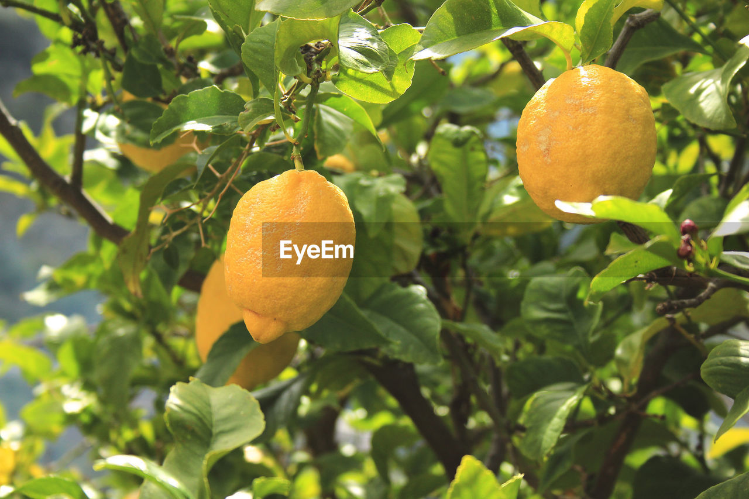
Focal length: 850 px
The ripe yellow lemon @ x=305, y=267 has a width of 64 millimeters.
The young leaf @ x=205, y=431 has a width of 46 millimeters.
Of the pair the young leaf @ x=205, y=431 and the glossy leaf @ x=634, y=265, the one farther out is the young leaf.
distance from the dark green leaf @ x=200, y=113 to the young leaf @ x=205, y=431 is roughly 182 millimeters
